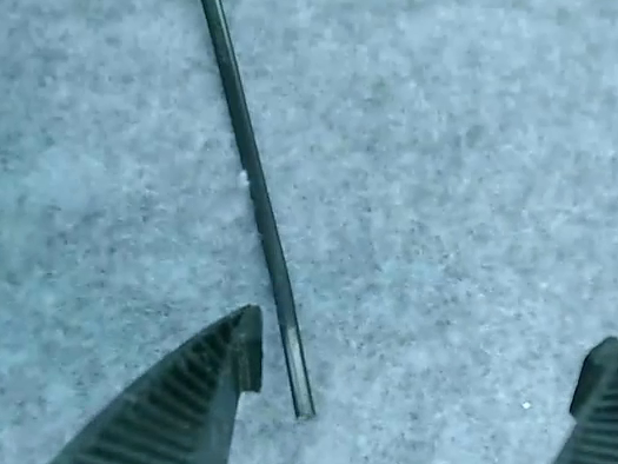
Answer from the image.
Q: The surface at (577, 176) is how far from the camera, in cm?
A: roughly 15.8 cm
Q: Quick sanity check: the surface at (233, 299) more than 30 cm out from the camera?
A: no
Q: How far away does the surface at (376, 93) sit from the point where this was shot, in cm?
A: roughly 15.4 cm
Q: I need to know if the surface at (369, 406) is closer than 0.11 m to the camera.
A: no
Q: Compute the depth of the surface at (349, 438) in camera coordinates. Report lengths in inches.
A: roughly 5.8 in
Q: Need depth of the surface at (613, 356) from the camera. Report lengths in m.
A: roughly 0.104 m
